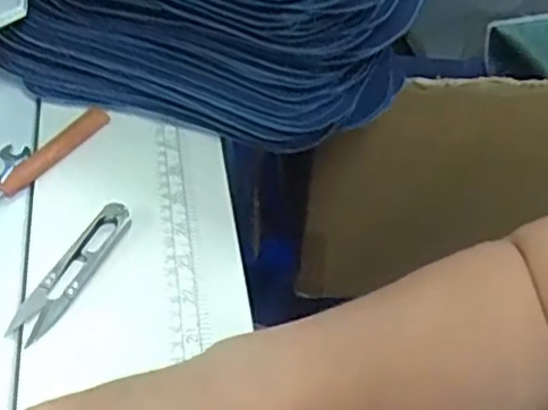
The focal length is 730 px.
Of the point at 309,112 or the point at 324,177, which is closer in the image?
the point at 309,112

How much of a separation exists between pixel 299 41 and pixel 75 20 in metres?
0.170

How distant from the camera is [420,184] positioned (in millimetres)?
632

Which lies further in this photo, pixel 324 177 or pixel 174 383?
pixel 324 177

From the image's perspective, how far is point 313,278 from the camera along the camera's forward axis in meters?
0.718

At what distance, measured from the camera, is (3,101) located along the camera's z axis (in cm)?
52.3

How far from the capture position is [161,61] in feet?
1.625

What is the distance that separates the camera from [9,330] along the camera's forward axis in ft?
1.245

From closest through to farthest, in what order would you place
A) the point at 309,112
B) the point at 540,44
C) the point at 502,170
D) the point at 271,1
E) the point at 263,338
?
the point at 263,338 < the point at 271,1 < the point at 309,112 < the point at 502,170 < the point at 540,44

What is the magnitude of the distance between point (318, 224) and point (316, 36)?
0.249m

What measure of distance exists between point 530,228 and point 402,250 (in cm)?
32.1

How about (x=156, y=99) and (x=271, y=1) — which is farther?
(x=156, y=99)

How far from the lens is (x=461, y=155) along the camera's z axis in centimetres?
60.8

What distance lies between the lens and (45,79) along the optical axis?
527mm

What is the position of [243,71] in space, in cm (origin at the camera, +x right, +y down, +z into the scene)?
(-2.0, -8.8, 48.4)

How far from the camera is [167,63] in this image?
495 millimetres

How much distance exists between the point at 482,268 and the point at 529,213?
12.32 inches

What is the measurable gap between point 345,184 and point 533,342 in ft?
1.033

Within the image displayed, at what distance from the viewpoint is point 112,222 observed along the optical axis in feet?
1.427

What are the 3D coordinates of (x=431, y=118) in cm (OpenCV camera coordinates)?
(12.4, -6.8, 58.3)

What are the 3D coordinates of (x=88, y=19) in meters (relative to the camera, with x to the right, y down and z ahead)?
(-0.131, -0.131, 0.512)

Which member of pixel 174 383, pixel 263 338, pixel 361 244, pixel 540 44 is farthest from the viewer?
pixel 540 44

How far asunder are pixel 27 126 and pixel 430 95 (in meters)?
0.298
